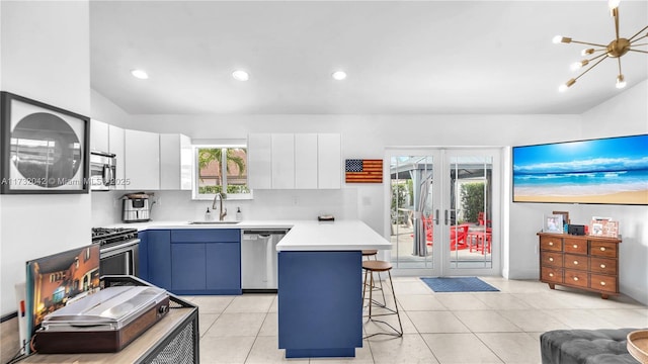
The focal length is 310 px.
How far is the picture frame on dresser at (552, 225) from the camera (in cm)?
419.9
